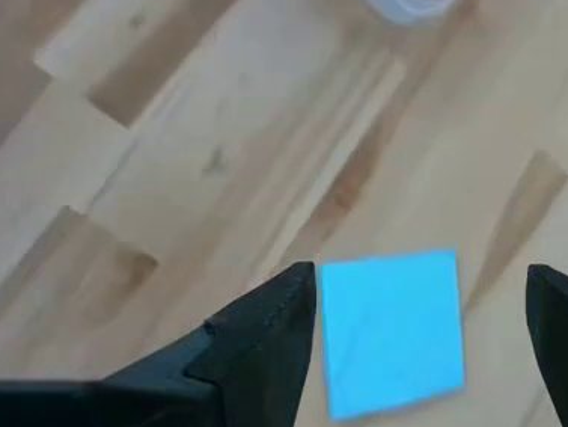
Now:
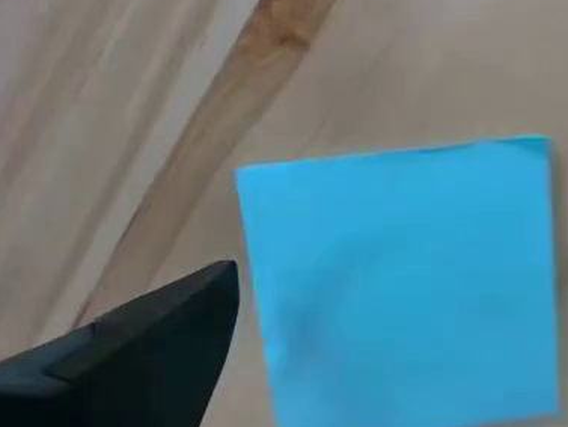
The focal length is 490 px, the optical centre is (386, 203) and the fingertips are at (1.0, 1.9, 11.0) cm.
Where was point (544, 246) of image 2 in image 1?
[455, 304]
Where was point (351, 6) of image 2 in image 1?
[371, 190]
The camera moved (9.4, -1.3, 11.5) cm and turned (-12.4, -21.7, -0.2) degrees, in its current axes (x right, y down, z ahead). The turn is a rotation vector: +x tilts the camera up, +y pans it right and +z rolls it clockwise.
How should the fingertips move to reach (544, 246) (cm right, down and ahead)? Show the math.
Match in image 1: (455, 304)
Lens distortion: small
With the camera's turn undone = (455, 304) rotated by (12.4, 21.7, 0.2) degrees = (662, 202)
Parallax in x = 662 − 544 = 118 px
Pixels from centre = 662 − 386 = 276 px
Depth = (focal length × move right − pixels from centre × move ahead) ÷ parallax = (490 × 9.4 − 276 × 11.5) ÷ 118 = (4606 − 3174) ÷ 118 = 1432 ÷ 118 = 12.1 cm
Right of the camera = (x − centre x) × depth ÷ focal length = (544 − 386) × 12.1 ÷ 490 = 3.9 cm
Down from the camera = (y − centre y) × depth ÷ focal length = (246 − 203) × 12.1 ÷ 490 = 1.1 cm
Offset = (right, down, depth) − fingertips = (3.9, 1.1, 12.1) − (1.0, 1.9, 11.0) = (2.9, -0.8, 1.1) cm
Would closing now pinch that exact spot? maybe
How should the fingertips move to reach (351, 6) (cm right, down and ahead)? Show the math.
Match in image 1: (371, 190)
Lens distortion: small
With the camera's turn undone = (371, 190) rotated by (12.4, 21.7, 0.2) degrees = (567, 76)
Parallax in x = 567 − 351 = 216 px
Pixels from centre = 567 − 386 = 181 px
Depth = (focal length × move right − pixels from centre × move ahead) ÷ parallax = (490 × 9.4 − 181 × 11.5) ÷ 216 = (4606 − 2081.5) ÷ 216 = 2524.5 ÷ 216 = 11.7 cm
Right of the camera = (x − centre x) × depth ÷ focal length = (351 − 386) × 11.7 ÷ 490 = -0.8 cm
Down from the camera = (y − centre y) × depth ÷ focal length = (6 − 203) × 11.7 ÷ 490 = -4.7 cm
Offset = (right, down, depth) − fingertips = (-0.8, -4.7, 11.7) − (1.0, 1.9, 11.0) = (-1.8, -6.6, 0.7) cm
Would closing now pinch that exact spot? no
